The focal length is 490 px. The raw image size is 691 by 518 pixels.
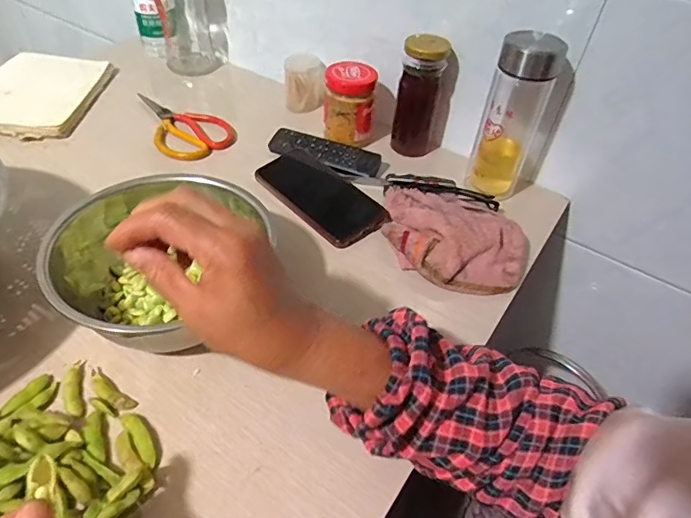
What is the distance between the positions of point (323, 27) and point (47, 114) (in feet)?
1.335

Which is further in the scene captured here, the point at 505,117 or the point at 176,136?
the point at 176,136

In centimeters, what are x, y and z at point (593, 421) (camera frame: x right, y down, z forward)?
(17.1, 11.2, 33.5)

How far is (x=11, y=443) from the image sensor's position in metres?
0.336

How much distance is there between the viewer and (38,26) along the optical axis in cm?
114.3

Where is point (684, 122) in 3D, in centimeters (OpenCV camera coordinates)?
(37.8, -15.2, 54.6)

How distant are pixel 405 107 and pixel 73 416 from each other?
0.511 meters

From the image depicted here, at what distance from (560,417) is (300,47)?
638mm

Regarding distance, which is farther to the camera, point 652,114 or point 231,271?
point 652,114

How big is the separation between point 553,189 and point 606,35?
189 millimetres

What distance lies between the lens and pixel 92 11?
99.8 cm

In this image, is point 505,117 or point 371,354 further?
point 505,117

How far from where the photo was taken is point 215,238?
273 millimetres

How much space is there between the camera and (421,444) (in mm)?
328

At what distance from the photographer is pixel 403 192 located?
579mm

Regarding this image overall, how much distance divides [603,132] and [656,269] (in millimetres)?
201

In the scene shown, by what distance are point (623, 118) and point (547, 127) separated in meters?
0.082

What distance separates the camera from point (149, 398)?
1.299 feet

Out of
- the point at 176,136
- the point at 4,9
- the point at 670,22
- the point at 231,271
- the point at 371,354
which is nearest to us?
the point at 231,271

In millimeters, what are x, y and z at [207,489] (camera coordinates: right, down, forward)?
(-99, 166, 347)

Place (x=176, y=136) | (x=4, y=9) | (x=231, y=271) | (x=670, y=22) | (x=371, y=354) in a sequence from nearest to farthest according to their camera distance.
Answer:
(x=231, y=271), (x=371, y=354), (x=670, y=22), (x=176, y=136), (x=4, y=9)

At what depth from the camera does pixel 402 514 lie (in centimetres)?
61.9

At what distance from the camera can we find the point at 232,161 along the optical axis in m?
0.644
